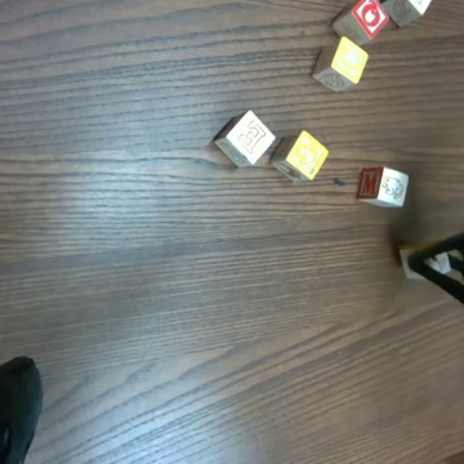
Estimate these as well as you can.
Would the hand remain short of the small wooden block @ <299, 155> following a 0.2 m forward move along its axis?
yes
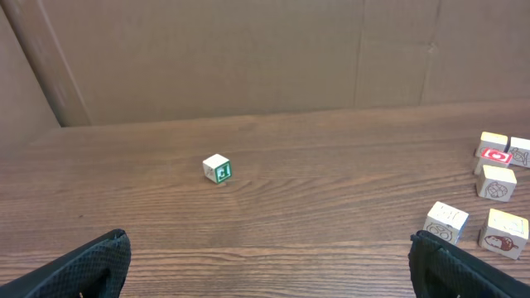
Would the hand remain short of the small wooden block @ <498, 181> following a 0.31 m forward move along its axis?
no
